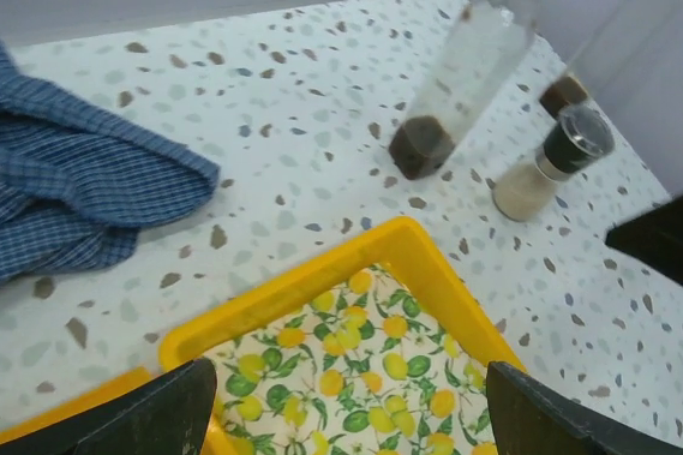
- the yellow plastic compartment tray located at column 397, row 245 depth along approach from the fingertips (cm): 24
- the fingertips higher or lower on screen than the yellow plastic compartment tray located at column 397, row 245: lower
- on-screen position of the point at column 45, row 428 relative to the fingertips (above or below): below
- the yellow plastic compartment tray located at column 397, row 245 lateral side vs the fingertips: right
